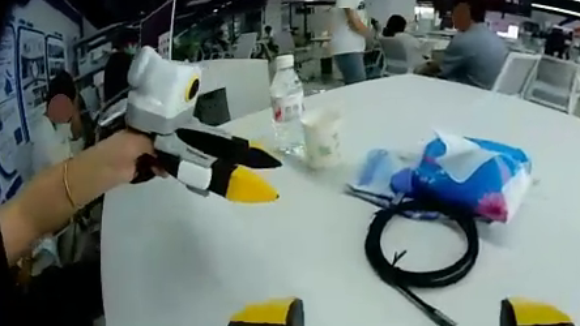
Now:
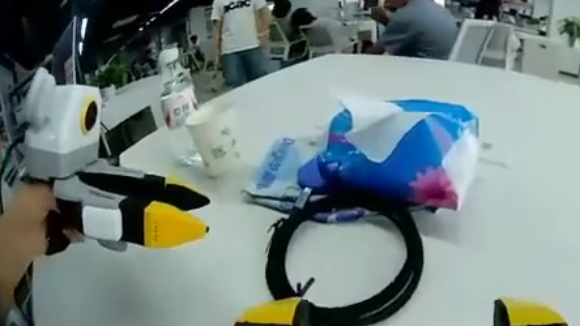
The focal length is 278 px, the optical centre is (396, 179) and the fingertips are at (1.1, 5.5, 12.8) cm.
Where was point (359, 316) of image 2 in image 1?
[431, 280]
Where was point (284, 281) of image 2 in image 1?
[379, 252]
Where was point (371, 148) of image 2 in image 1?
[454, 171]
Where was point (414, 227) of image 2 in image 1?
[475, 231]
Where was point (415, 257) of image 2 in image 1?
[473, 251]
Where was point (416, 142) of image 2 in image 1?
[486, 173]
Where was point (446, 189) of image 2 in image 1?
[501, 208]
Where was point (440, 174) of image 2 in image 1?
[499, 197]
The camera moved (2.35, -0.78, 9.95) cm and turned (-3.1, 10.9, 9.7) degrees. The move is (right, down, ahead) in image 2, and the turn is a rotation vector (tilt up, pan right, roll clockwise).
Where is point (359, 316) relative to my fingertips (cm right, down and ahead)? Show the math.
In image 1: (431, 280)
Lens distortion: too large to triangulate
Depth ≈ 15.9 cm
Right of the camera ≈ -2.3 cm
Down from the camera ≈ 8.6 cm
From the fingertips = (right, down, depth) - fingertips = (-2.3, 8.6, 15.9) - (1.1, 5.5, 12.8) = (-3.4, 3.1, 3.1) cm
Between the fingers? no
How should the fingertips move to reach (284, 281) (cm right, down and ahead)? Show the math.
In image 1: (379, 252)
Lens distortion: too large to triangulate
Depth ≈ 18.3 cm
Right of the camera ≈ -8.3 cm
Down from the camera ≈ 7.5 cm
From the fingertips = (right, down, depth) - fingertips = (-8.3, 7.5, 18.3) - (1.1, 5.5, 12.8) = (-9.4, 2.0, 5.5) cm
Between the fingers? no
